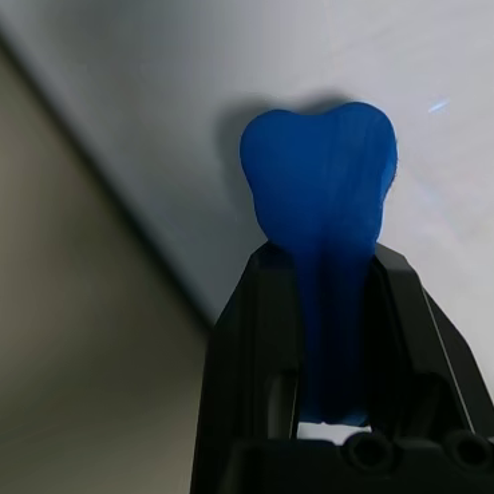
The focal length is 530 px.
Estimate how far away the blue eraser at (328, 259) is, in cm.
12.0
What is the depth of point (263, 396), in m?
0.08
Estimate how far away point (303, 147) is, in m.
0.12
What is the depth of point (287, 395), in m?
0.09
